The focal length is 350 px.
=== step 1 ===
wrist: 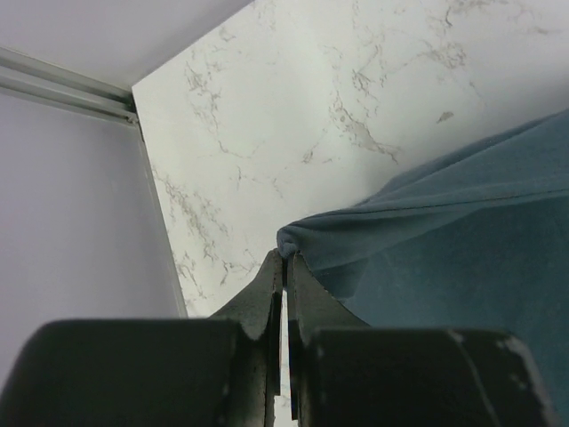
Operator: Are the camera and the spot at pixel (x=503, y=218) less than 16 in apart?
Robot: yes
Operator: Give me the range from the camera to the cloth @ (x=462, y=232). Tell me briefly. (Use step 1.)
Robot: About 8.0 in.
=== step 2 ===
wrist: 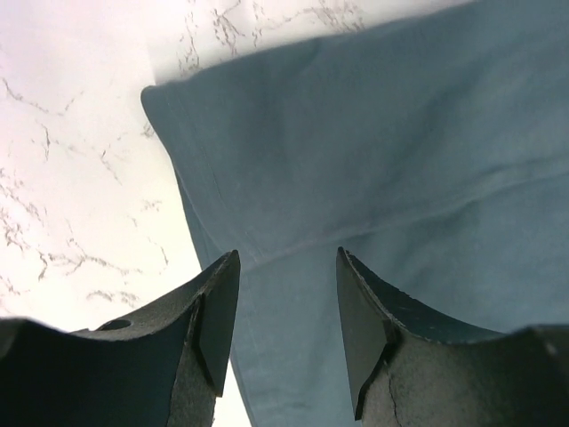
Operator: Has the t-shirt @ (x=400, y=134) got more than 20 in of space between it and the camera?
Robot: no
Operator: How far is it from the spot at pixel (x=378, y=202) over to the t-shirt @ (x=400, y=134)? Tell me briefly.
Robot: 1.7 in or so.
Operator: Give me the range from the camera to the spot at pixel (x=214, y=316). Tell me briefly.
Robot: Around 3.9 in.
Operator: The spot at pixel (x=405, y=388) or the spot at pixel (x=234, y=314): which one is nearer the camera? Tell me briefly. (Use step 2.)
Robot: The spot at pixel (x=405, y=388), by the look of it.
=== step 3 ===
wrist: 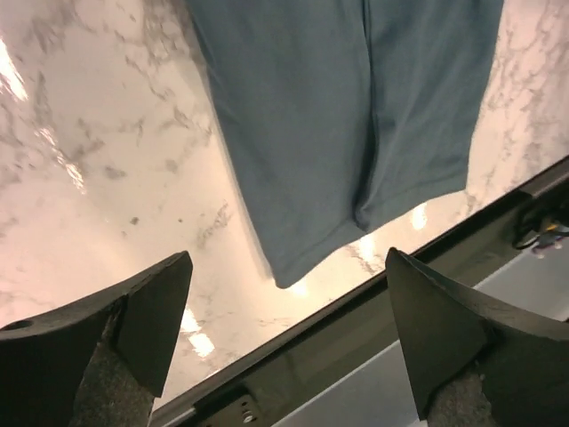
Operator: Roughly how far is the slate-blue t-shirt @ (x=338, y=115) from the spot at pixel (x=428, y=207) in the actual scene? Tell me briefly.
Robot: Roughly 6.6 in in a straight line.
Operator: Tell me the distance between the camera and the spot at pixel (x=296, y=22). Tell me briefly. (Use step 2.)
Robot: Roughly 7.4 in.
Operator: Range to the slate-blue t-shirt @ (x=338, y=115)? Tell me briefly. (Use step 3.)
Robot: 9.7 in or so.
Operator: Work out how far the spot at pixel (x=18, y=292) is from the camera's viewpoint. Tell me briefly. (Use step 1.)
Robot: 11.3 in or so.
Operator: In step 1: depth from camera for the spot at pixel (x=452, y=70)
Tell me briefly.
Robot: Around 9.8 in.
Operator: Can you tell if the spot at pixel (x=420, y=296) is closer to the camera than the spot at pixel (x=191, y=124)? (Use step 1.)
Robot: yes
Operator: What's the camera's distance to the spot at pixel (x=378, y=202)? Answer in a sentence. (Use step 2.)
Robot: Its depth is about 8.4 in.
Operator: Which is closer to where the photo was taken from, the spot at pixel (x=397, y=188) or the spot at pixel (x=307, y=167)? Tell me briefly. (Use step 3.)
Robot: The spot at pixel (x=307, y=167), by the look of it.
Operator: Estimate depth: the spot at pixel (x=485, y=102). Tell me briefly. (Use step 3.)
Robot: About 12.6 in.
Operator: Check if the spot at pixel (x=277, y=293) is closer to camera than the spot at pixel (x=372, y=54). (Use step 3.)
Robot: no
